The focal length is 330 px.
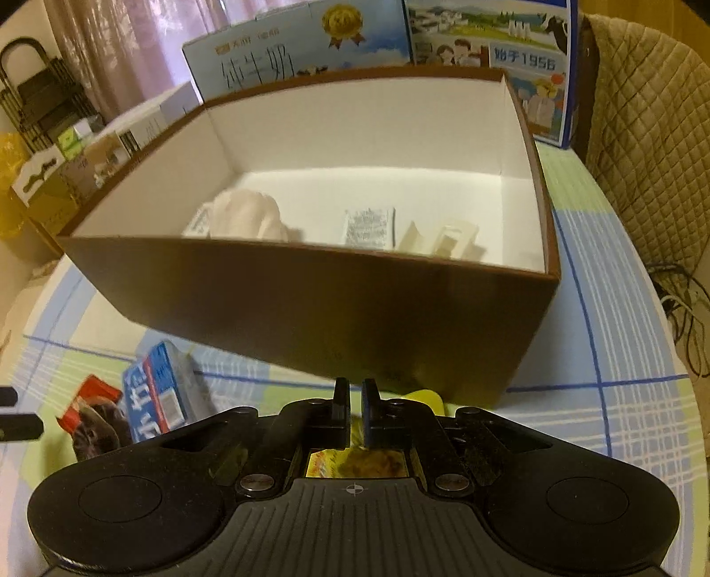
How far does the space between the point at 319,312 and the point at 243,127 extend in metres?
0.32

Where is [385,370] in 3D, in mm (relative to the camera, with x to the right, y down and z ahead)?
(16, 33, 170)

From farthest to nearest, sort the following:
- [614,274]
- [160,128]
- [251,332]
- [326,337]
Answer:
1. [160,128]
2. [614,274]
3. [251,332]
4. [326,337]

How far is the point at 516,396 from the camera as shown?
17.7 cm

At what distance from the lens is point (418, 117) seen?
27.7 cm

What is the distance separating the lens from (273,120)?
323mm

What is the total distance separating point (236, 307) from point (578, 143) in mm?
526

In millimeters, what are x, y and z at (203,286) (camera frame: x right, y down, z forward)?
(-77, -11, 157)

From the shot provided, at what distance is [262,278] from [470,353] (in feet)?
0.29

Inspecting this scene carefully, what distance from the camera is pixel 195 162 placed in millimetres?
335

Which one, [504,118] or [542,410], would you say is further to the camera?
[504,118]

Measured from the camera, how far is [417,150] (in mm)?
309

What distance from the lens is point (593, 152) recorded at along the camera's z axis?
14.72 inches

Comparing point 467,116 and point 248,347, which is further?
point 467,116

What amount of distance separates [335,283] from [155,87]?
1.71 meters

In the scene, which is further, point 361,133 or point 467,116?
point 361,133

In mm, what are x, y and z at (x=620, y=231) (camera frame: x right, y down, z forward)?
(249, -71, 232)

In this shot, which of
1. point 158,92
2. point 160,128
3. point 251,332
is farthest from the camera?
point 158,92

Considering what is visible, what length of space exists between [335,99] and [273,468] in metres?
0.33

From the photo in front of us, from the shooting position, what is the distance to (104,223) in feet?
0.78

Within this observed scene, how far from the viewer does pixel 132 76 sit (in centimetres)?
103.4

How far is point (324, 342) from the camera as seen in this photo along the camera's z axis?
0.17 m

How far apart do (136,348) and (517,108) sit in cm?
36.3
